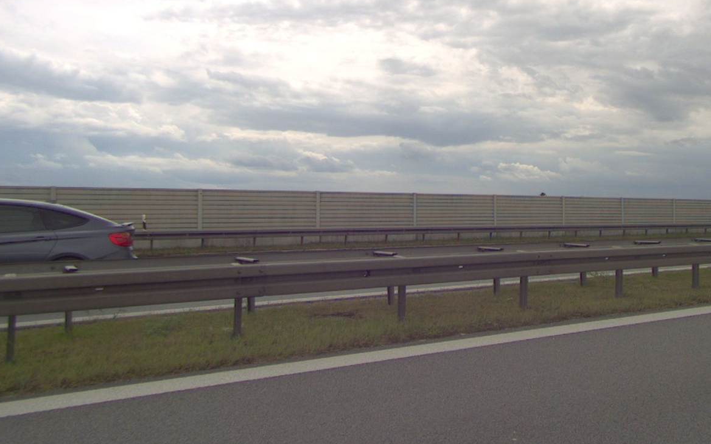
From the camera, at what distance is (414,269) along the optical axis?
6840 millimetres

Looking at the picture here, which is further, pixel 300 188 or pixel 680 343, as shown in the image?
pixel 300 188

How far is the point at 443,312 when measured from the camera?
25.0 ft

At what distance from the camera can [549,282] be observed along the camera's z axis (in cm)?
1022

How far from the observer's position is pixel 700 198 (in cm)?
3957

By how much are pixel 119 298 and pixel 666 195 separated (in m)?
39.1

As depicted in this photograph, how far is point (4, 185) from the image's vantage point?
19.6 m

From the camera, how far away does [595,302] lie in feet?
26.7

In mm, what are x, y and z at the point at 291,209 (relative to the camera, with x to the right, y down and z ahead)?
(-2664, -512, 24905)

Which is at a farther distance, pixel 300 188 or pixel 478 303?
pixel 300 188

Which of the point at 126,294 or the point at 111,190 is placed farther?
the point at 111,190

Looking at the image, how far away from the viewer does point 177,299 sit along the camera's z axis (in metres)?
5.50

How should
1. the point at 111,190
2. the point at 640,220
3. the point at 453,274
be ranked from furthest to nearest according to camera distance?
the point at 640,220 > the point at 111,190 > the point at 453,274

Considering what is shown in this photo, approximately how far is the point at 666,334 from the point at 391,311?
123 inches

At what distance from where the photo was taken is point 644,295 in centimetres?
877

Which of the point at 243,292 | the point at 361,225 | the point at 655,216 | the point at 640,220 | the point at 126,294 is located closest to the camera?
the point at 126,294

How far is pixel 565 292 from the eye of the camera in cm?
893

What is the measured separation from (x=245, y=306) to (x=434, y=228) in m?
20.3

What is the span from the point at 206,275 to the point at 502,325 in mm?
3338

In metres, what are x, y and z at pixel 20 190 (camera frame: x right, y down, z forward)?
(-11.09, -1.03, 19.90)

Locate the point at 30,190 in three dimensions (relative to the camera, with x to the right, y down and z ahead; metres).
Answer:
(-10.84, -1.03, 20.04)

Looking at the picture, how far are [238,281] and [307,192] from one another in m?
19.5

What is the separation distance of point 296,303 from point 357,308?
817 mm
